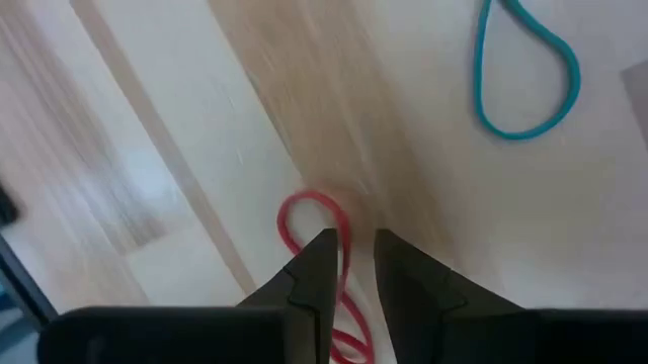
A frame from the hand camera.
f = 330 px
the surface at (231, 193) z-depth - 0.10 metres
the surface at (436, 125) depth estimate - 0.09 metres
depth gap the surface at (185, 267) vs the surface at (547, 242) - 0.03 metres
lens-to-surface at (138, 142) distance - 0.11 metres
